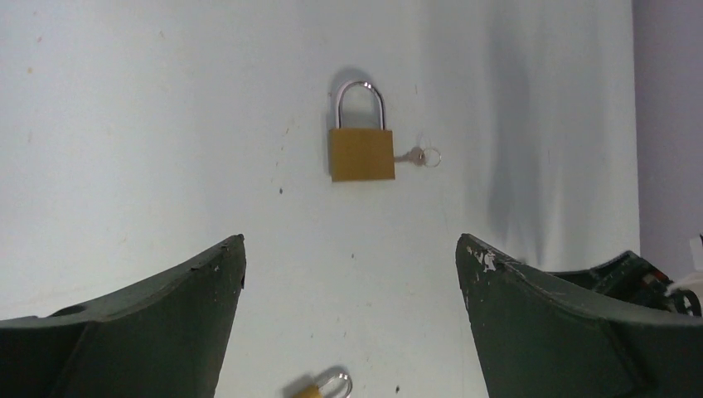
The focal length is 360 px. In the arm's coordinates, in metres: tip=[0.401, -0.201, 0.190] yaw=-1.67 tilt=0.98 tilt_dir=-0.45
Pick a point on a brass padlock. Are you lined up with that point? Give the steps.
Brass padlock: at (362, 152)
Where the gripper would land if lowered vertically: (256, 226)
Error right in the image ≈ 0.096 m
Error up in the image ≈ 0.068 m
Image right, in the arm's axes = (cos(yaw), sin(yaw)) = (cos(-1.67), sin(-1.67)) = (-0.099, -0.995)
Image up, in the arm's axes = (-sin(yaw), cos(yaw)) = (0.995, -0.099)
Move = error right * image right + error up * image up = 0.096 * (-0.099, -0.995) + 0.068 * (0.995, -0.099) = (0.058, -0.102) m
Target = tip + move = (0.401, -0.201) + (0.058, -0.102) = (0.459, -0.303) m
Distance to move = sqrt(0.058^2 + (-0.102)^2) = 0.117 m
Lined up (within 0.02 m)? 0.117 >= 0.02, so no
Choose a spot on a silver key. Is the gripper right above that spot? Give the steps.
Silver key: at (415, 157)
Where the gripper would land if lowered vertically: (256, 226)
Error right in the image ≈ 0.171 m
Error up in the image ≈ 0.071 m
Image right, in the arm's axes = (cos(yaw), sin(yaw)) = (cos(-1.67), sin(-1.67)) = (-0.099, -0.995)
Image up, in the arm's axes = (-sin(yaw), cos(yaw)) = (0.995, -0.099)
Move = error right * image right + error up * image up = 0.171 * (-0.099, -0.995) + 0.071 * (0.995, -0.099) = (0.054, -0.177) m
Target = tip + move = (0.401, -0.201) + (0.054, -0.177) = (0.455, -0.378) m
Distance to move = sqrt(0.054^2 + (-0.177)^2) = 0.185 m
Lined up (within 0.02 m)? 0.185 >= 0.02, so no
